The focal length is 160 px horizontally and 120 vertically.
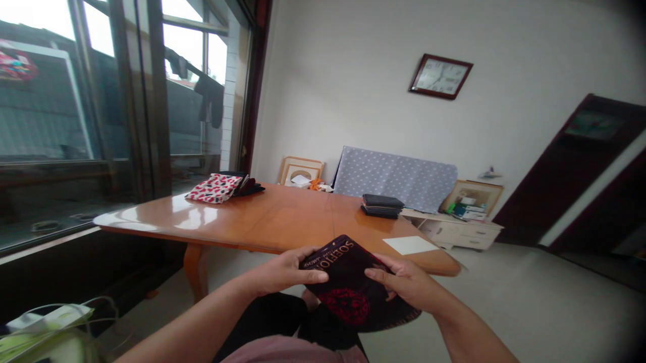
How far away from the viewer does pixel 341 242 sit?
0.932ft

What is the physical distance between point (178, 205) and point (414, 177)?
3037mm

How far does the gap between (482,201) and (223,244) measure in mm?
3041

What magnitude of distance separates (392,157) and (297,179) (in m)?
1.082

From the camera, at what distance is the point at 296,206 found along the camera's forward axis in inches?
34.41

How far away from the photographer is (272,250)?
48.8 centimetres

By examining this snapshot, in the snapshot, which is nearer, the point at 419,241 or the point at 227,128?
the point at 419,241

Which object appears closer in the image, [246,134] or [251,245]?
[251,245]

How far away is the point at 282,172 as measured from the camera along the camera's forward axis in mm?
1987

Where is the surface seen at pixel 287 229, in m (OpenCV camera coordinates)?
(-0.135, 0.211, 0.592)

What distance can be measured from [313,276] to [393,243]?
0.473 meters

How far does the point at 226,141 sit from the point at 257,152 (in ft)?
1.074

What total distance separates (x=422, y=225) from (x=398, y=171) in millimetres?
900

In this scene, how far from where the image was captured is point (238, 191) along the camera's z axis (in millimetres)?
845

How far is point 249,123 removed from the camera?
151.6 centimetres

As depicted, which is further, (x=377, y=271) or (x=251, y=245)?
(x=251, y=245)

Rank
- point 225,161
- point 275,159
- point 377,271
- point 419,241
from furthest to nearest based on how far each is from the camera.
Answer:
point 275,159
point 225,161
point 419,241
point 377,271

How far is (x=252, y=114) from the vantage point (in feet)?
4.920

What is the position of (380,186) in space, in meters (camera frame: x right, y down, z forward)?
(0.635, 0.003, 1.820)

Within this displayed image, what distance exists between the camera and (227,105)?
58.05 inches

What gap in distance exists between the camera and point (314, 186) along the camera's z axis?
1743 mm

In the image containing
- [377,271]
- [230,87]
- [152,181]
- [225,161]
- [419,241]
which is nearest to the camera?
[377,271]

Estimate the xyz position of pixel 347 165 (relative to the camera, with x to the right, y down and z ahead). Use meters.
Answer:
(0.246, -0.292, 1.703)
